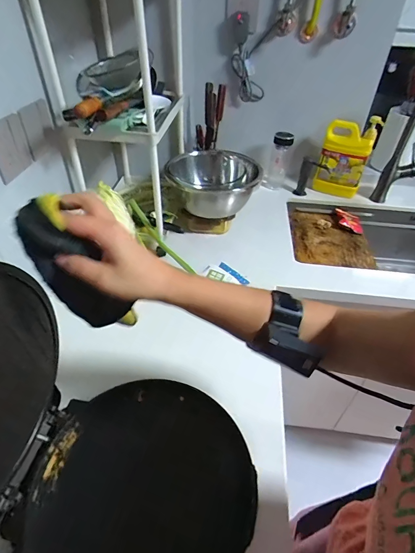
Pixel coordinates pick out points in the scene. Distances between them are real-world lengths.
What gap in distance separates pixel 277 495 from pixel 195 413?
0.17 m

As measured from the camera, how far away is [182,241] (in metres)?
0.85

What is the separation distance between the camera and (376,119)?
965 mm

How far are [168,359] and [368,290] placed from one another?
532mm

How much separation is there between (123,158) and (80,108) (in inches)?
20.24

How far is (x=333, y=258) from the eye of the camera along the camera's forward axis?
95.3 centimetres

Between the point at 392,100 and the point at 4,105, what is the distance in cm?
127.0

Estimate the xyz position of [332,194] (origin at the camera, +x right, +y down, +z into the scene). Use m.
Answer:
(0.421, -0.278, 1.111)

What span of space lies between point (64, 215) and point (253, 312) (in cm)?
20.9

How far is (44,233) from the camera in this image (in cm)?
29.9

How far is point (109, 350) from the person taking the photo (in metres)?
0.61

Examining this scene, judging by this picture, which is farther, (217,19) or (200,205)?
(217,19)

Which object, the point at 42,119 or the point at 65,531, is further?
the point at 42,119

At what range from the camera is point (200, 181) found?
0.91 m

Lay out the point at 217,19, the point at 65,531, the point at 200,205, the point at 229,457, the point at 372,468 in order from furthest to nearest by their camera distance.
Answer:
the point at 372,468
the point at 217,19
the point at 200,205
the point at 229,457
the point at 65,531

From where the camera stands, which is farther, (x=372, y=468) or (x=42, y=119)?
(x=372, y=468)

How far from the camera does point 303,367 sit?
334 mm

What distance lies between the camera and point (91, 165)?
1.00 meters

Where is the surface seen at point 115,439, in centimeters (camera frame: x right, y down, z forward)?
(-13.5, 23.9, 48.3)

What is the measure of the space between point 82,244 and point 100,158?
779 millimetres

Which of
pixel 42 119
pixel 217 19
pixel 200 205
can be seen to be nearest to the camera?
pixel 42 119

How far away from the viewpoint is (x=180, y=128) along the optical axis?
0.94 metres

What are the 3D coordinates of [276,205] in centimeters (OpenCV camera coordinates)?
(22.4, -22.9, 106.8)
